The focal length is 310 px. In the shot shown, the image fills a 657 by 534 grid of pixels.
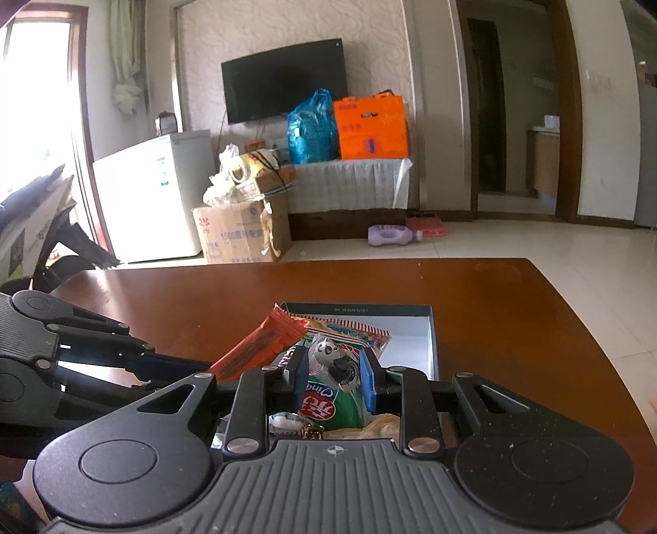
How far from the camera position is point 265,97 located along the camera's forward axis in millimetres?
1929

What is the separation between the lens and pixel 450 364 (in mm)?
298

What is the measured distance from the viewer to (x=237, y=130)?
2137 mm

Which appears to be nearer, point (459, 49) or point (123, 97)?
point (459, 49)

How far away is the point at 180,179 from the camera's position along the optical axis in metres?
1.758

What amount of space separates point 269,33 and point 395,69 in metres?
1.001

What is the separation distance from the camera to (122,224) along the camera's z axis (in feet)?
6.297

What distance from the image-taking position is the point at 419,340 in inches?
13.01

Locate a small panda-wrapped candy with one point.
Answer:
[333,360]

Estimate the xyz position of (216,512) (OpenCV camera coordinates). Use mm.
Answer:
(-18, 36, 35)

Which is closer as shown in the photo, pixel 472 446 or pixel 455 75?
pixel 472 446

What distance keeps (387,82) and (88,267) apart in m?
2.194

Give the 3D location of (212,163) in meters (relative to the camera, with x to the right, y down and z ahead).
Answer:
(-0.956, -0.902, 2.133)

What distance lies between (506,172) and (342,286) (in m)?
3.563

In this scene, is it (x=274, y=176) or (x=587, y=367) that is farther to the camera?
(x=274, y=176)

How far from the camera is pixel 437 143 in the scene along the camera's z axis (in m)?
1.969

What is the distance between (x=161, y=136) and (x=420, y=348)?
202.1 centimetres

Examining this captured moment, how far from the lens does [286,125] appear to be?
2083mm
